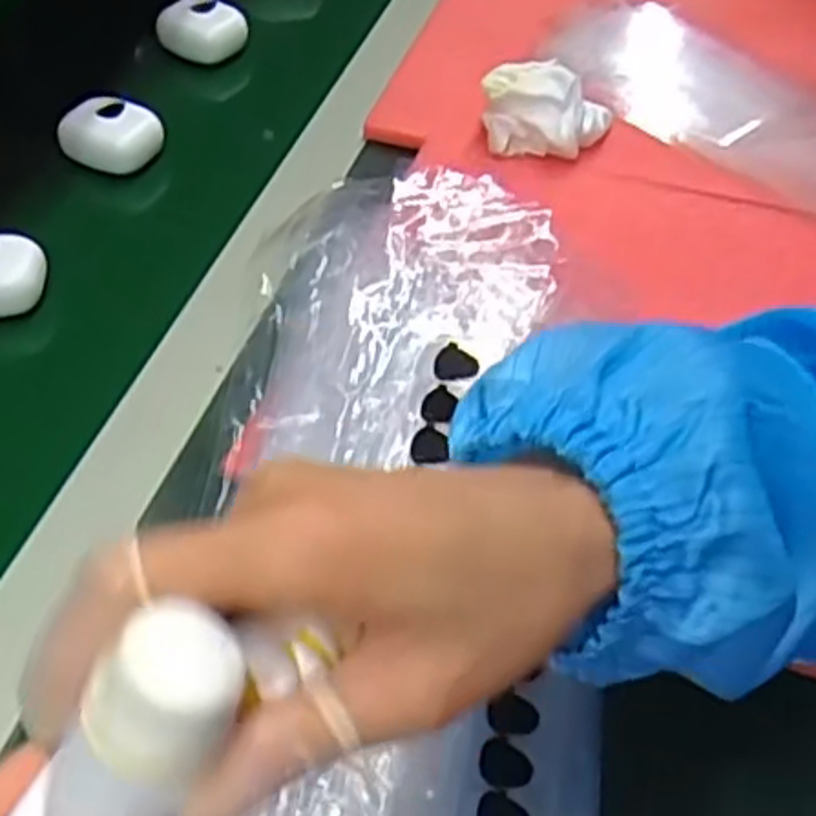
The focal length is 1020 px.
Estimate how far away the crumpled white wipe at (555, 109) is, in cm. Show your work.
Endpoints: (481, 118), (612, 118)
True size ≈ 7.2 cm
Apparent size = 612 − 481 = 131 px
Depth = focal length × true size ÷ apparent size = 1020 × 7.2 ÷ 131 = 56.1 cm
